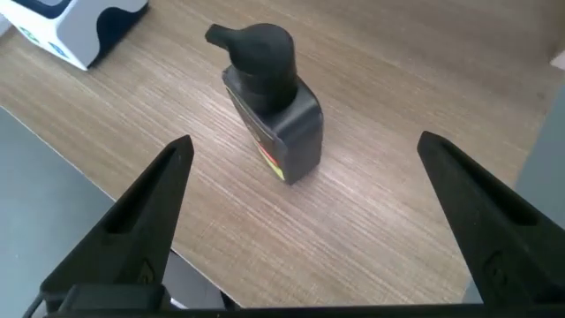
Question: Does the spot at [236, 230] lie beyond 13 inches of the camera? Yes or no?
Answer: no

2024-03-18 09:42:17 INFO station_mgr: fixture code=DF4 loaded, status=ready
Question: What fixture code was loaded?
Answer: DF4

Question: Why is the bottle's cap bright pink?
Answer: The bottle's cap isn't pink; it is black.

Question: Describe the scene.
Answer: A dark bottle with a black pump-style top stands on a light wood-grain surface, between two black gripper fingers. A white and dark box-like object is partly visible at the top left, and there are grey areas at the left and right edges.

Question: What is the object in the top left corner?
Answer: It is a white and dark box-like object with some blue markings, only partly in view.

